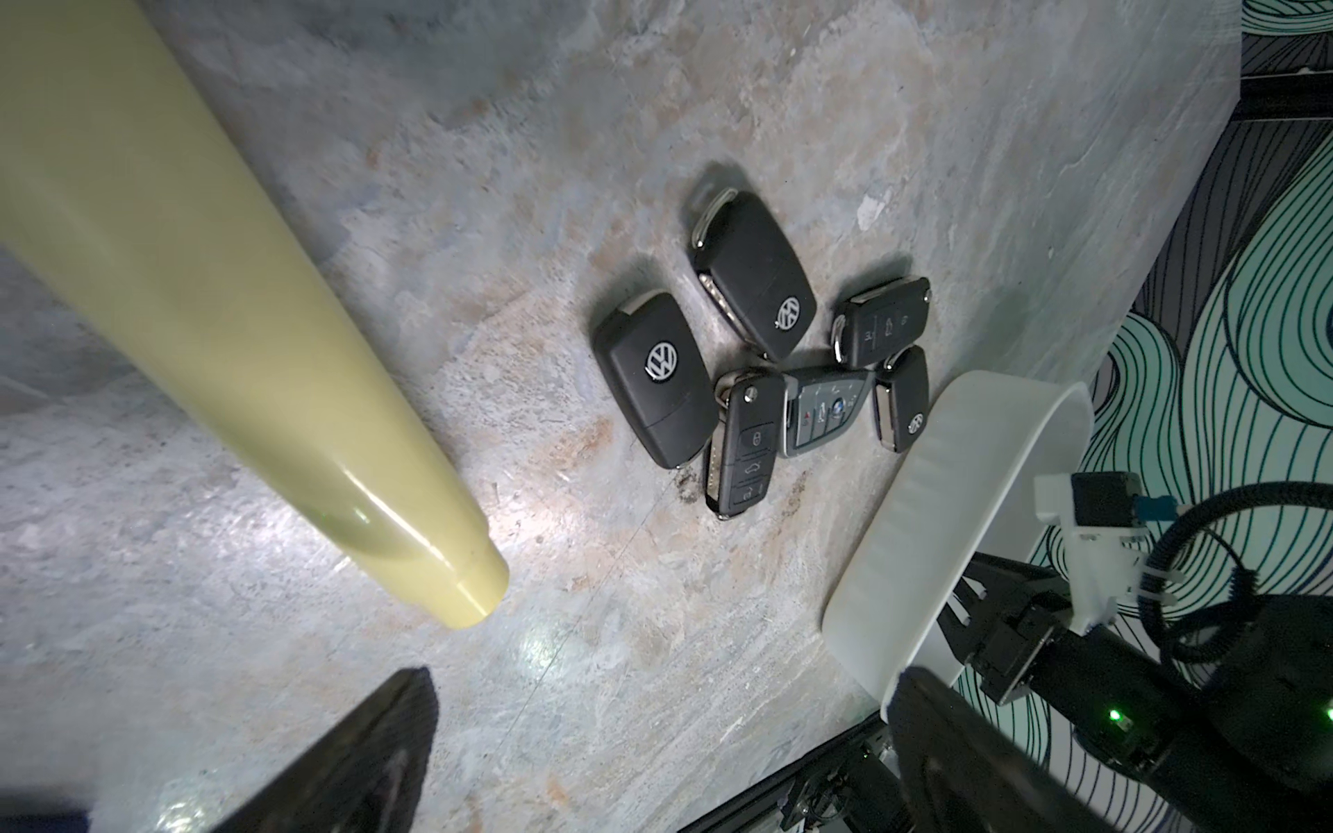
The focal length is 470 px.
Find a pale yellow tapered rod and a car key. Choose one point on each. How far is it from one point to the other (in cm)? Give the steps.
Pale yellow tapered rod: at (141, 218), depth ≈ 7.1 cm
Car key: at (752, 391), depth ≈ 18.9 cm
Difference in the image plane ≈ 11.8 cm
Depth difference = 18.9 − 7.1 = 11.8 cm
Distance = √(difference in the image plane² + depth difference²) = √(11.8² + 11.8²) = 16.7 cm
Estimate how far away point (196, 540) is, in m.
0.114
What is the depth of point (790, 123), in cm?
17.3
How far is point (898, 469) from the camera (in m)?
0.334
